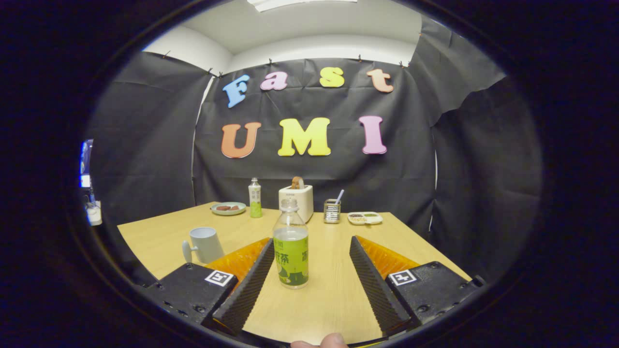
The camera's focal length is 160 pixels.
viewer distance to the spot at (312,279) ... 27 centimetres
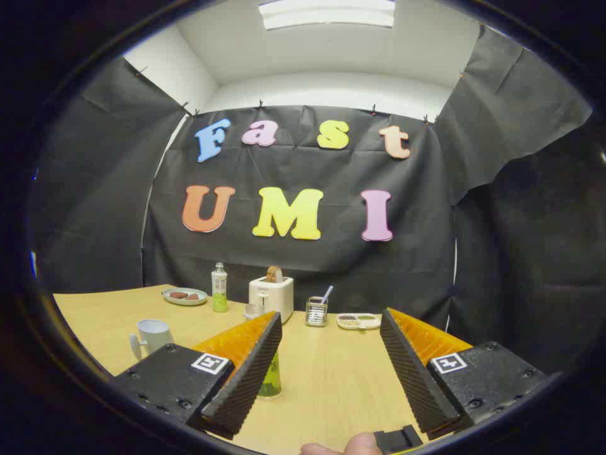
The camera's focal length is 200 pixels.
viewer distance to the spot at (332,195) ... 101 centimetres
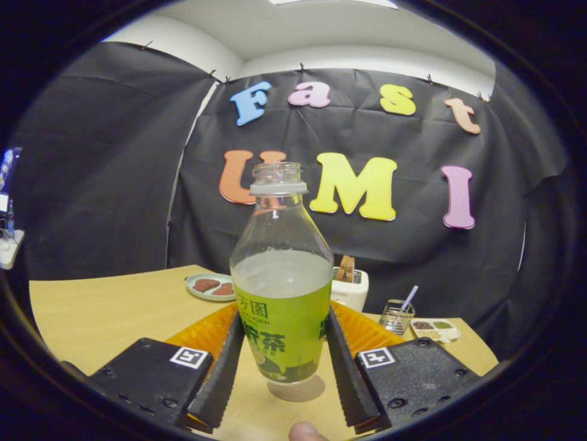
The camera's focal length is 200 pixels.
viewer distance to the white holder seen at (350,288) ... 40 centimetres
